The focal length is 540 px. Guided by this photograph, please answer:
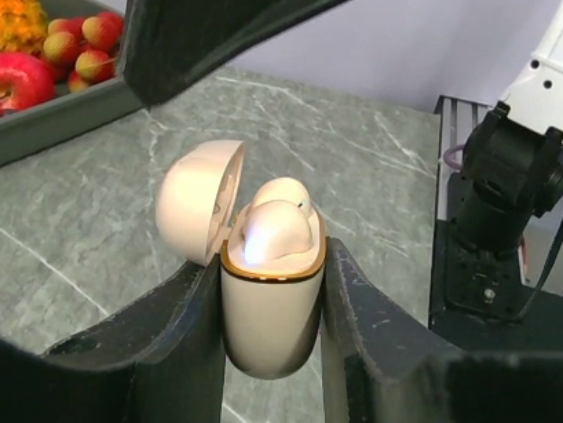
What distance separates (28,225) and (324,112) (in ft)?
1.238

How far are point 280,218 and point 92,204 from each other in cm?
44.7

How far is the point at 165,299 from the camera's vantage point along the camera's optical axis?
0.100 metres

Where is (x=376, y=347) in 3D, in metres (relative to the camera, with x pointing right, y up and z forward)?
(0.014, -0.020, 0.079)

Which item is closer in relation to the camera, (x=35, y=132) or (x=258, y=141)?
(x=35, y=132)

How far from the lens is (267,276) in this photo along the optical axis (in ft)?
0.350

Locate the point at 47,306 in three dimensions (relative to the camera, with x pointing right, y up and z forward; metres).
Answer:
(-0.184, -0.074, 0.433)

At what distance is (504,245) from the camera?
505 millimetres

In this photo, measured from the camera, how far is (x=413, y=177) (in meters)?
0.615

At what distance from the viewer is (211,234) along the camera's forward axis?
10.9cm

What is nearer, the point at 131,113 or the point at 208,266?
the point at 208,266

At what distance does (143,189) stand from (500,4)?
1.615 ft

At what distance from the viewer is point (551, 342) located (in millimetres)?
455

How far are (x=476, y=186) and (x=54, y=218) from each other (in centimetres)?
39.2

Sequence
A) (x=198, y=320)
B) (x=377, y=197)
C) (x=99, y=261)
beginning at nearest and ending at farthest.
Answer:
(x=198, y=320) → (x=99, y=261) → (x=377, y=197)

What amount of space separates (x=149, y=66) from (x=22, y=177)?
1.535ft

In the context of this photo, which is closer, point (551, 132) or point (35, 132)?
point (551, 132)

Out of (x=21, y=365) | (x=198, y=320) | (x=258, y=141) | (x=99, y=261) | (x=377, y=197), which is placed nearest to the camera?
(x=21, y=365)

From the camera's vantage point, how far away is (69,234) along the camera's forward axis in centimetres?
49.1

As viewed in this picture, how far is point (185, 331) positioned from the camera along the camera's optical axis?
3.46 inches

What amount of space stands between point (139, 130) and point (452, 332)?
40.1cm

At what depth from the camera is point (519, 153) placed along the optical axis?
42.7cm

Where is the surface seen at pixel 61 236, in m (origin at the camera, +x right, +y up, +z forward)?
(-0.197, -0.022, 0.490)
